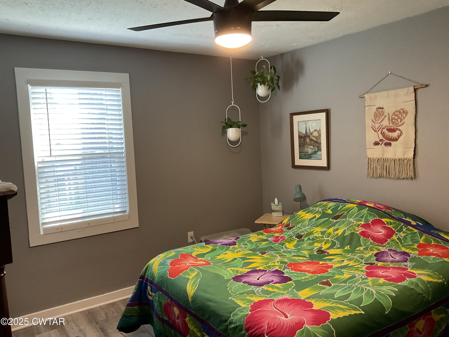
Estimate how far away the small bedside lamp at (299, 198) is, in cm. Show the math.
Endpoints: (297, 184), (300, 210)
Physical span ≈ 26.5 cm
Span in pixels = √((300 − 297)² + (210 − 184)²) = 26 px
Focal length ≈ 380 px
Depth = focal length × physical span ÷ span in pixels = 380 × 26.5 ÷ 26 = 387.3 cm
